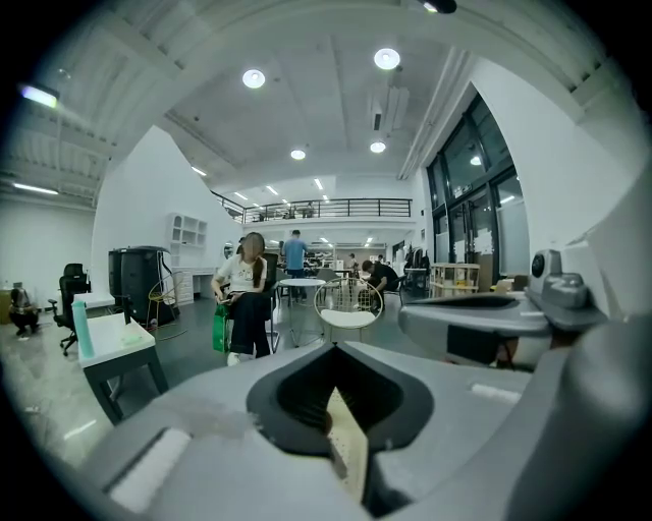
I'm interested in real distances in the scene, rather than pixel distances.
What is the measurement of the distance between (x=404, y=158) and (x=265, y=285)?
6.508 m

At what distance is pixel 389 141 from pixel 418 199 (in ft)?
7.592

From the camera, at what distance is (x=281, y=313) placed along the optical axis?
2.502 meters

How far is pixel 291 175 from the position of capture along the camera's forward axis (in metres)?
6.158

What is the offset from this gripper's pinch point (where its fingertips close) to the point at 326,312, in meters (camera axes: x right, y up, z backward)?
(-0.047, -0.316, -1.079)

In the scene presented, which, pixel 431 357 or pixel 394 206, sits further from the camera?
pixel 394 206

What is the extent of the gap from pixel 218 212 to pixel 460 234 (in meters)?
6.557

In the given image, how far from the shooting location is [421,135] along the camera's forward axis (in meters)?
3.304

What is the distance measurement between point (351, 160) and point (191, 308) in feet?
22.523

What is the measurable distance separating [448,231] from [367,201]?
3396mm

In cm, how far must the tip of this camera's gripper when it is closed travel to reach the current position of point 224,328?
129.9

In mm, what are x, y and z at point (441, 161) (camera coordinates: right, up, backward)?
(3292, 3158, -3498)

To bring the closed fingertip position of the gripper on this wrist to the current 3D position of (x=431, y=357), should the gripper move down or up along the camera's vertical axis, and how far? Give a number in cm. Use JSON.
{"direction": "down", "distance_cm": 82.7}

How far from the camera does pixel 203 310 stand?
2285mm

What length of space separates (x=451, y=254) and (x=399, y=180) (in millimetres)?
3891

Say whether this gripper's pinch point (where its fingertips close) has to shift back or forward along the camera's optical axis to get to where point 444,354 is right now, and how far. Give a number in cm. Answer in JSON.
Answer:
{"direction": "back", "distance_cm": 2.9}

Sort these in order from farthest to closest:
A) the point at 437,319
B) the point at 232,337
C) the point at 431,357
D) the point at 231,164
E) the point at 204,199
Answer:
the point at 231,164, the point at 204,199, the point at 431,357, the point at 232,337, the point at 437,319

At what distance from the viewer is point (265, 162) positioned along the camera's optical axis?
5.518 m

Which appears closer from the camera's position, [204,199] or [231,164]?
[204,199]

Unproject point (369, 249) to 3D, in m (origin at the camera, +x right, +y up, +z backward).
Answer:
(1.675, 0.736, -6.705)

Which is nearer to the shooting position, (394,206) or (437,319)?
(437,319)

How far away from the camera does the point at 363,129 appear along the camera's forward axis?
397.7 cm

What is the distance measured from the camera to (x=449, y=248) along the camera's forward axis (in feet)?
12.025

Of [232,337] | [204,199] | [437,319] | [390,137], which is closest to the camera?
[437,319]

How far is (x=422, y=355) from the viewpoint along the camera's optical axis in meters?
1.263

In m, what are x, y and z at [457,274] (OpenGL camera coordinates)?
(1.738, -0.108, -1.776)

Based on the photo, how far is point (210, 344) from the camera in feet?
4.333
